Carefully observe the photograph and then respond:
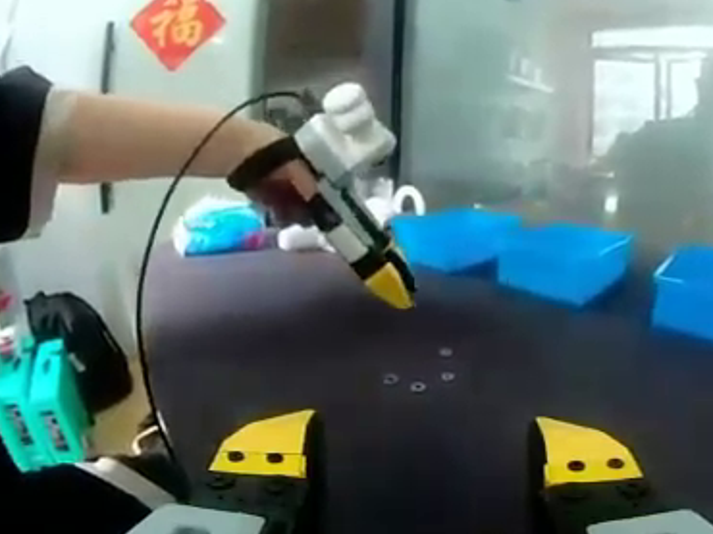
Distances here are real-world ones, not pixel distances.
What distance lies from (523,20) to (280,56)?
1.218 metres

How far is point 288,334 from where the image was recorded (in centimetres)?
34.3

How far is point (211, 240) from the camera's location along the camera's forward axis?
1.964 feet

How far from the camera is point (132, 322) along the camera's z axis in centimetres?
165.9

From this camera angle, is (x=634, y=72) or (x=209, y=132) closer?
(x=209, y=132)

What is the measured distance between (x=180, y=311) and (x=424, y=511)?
31.8cm

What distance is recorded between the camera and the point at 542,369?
10.33 inches

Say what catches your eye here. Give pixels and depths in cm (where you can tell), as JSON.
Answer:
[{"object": "frosted glass wall", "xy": [702, 24]}, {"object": "blue bins", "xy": [563, 261], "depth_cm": 36.3}]

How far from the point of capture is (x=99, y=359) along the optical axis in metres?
1.342

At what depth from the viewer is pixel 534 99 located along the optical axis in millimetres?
687

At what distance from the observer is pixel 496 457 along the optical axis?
18.5 centimetres

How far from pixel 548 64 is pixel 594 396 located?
66.6cm

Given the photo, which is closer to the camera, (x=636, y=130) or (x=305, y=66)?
(x=636, y=130)

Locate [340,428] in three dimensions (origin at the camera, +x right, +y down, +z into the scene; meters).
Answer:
(-0.012, 0.092, 0.221)

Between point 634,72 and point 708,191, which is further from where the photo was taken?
point 634,72

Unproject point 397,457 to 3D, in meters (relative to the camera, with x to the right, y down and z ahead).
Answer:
(0.018, 0.099, 0.195)

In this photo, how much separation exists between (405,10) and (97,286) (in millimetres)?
1604

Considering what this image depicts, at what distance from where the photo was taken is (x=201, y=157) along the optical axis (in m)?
0.327
